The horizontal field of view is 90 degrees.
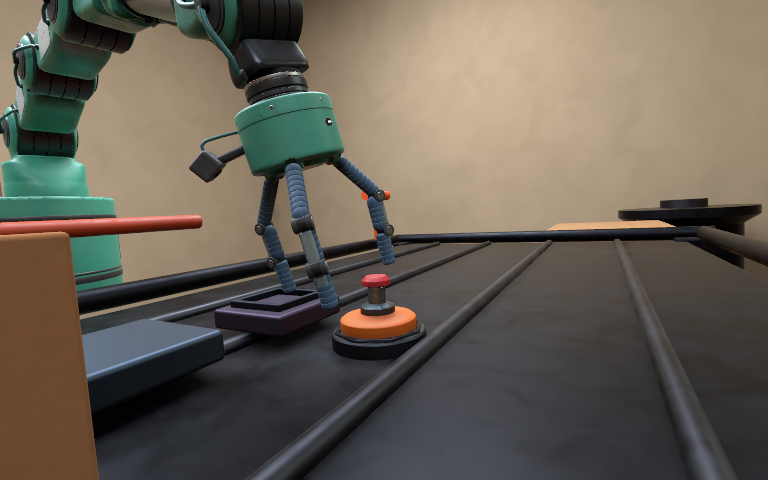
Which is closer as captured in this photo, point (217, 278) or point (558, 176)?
point (217, 278)

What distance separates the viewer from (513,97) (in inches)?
125.09

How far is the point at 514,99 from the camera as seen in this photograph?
317.5 cm

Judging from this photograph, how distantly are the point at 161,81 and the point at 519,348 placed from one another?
3996mm

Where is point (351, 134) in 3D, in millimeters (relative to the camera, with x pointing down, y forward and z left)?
(-1094, 3979, 337)

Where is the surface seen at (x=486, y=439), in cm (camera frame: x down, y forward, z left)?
(14.1, 27.2, -7.3)

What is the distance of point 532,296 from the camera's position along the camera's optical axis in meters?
0.68

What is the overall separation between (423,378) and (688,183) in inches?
123.74

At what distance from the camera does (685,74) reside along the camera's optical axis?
8.613 ft

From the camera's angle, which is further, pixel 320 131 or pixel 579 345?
pixel 579 345

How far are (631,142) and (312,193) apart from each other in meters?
3.02

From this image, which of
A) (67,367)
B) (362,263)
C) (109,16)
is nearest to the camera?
(67,367)

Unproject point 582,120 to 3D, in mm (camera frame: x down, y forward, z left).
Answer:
(-918, 2950, -1526)

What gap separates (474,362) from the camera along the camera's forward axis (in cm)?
40.8

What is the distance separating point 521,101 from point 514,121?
0.534 feet

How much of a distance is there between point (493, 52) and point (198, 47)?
2807 mm

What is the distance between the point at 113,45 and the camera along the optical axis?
686 mm

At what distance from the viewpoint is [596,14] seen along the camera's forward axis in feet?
9.33

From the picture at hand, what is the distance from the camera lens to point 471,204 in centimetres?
343.2

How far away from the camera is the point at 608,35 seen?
2.82 meters

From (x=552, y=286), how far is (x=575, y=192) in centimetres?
259.7

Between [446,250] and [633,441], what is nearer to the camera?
[633,441]

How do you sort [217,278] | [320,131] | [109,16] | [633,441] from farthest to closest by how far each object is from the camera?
1. [217,278]
2. [109,16]
3. [320,131]
4. [633,441]
